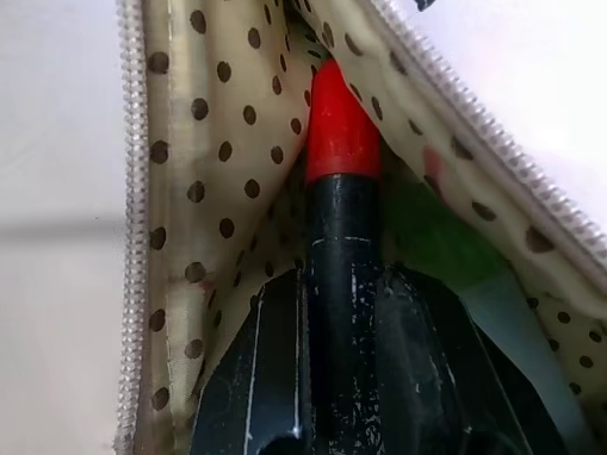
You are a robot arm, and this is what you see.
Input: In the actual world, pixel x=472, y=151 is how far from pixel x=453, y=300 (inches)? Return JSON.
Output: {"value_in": 1.0}
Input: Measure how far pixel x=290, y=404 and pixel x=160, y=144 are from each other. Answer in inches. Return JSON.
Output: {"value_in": 1.6}
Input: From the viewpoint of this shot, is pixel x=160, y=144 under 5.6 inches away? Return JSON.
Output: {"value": true}
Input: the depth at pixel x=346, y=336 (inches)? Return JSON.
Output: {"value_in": 3.4}
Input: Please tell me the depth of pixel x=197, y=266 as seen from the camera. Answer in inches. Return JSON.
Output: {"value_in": 3.3}
